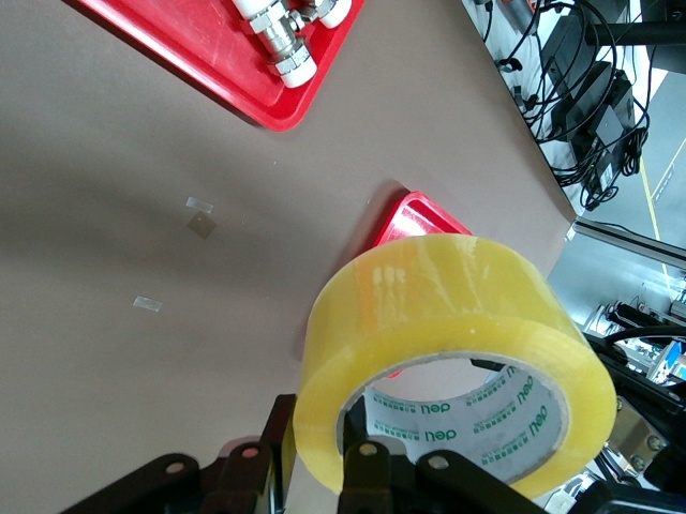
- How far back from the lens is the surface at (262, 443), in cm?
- Looks like 12 cm.
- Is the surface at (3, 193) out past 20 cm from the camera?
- Yes
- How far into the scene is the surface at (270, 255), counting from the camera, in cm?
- I'd estimate 58 cm.
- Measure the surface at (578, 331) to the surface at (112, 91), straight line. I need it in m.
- They're about 0.43 m apart.
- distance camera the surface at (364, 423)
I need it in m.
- That's 0.14 m.
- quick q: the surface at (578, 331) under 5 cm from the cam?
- No
